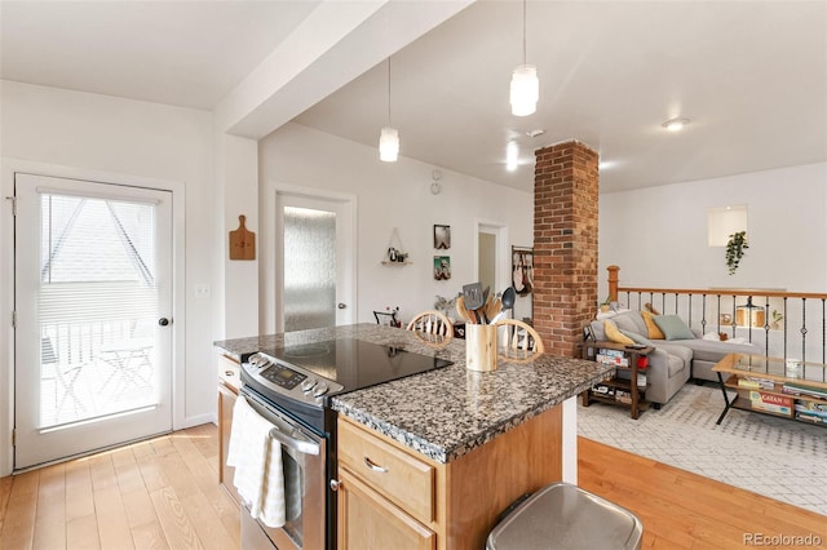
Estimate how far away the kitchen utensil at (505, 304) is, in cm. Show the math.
Edges: (511, 285), (498, 321)
Actual size: about 14.1 cm
Apparent size = sqrt((511 - 498)^2 + (321 - 285)^2) = 38 px
Focal length: about 380 px
Depth = focal length * actual size / apparent size = 380 * 14.1 / 38 = 141.0 cm
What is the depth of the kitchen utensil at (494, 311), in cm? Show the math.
Edges: (495, 295), (490, 323)
Actual size: about 10.4 cm
Apparent size = sqrt((495 - 490)^2 + (323 - 295)^2) = 28 px
Depth = focal length * actual size / apparent size = 380 * 10.4 / 28 = 141.1 cm
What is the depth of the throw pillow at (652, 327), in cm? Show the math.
Edges: (648, 310), (657, 340)
Actual size: about 37.0 cm
Apparent size = sqrt((657 - 648)^2 + (340 - 310)^2) = 31 px
Depth = focal length * actual size / apparent size = 380 * 37.0 / 31 = 453.5 cm
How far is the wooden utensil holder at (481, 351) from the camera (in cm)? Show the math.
Edges: (481, 324), (481, 372)
Actual size: about 18.1 cm
Apparent size = 372 - 324 = 48 px
Depth = focal length * actual size / apparent size = 380 * 18.1 / 48 = 143.3 cm
